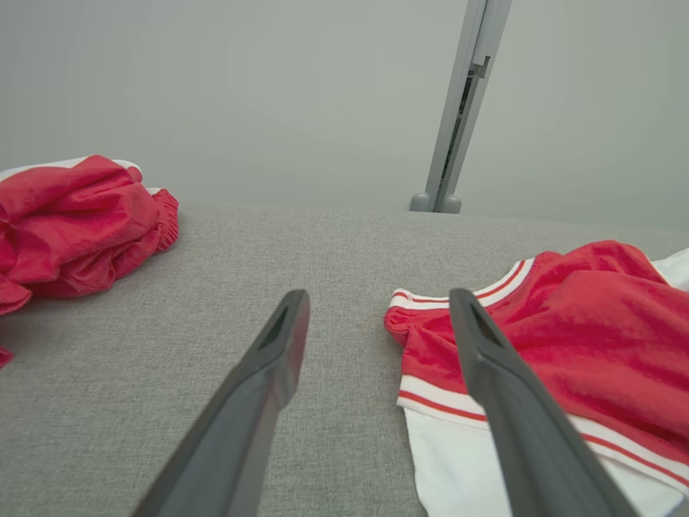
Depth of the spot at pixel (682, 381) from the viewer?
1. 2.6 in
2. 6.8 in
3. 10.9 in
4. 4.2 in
2. 6.8 in
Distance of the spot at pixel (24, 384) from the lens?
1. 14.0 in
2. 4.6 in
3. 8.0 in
3. 8.0 in
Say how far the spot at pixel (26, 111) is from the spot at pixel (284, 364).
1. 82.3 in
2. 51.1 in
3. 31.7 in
3. 31.7 in
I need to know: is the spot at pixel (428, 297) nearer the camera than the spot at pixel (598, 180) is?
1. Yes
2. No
1. Yes
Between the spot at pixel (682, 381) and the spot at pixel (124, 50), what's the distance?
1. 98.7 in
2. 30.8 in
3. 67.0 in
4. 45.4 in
2. 30.8 in
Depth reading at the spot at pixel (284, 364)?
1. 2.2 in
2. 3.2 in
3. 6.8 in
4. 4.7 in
2. 3.2 in
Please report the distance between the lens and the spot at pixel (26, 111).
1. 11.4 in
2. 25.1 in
2. 25.1 in
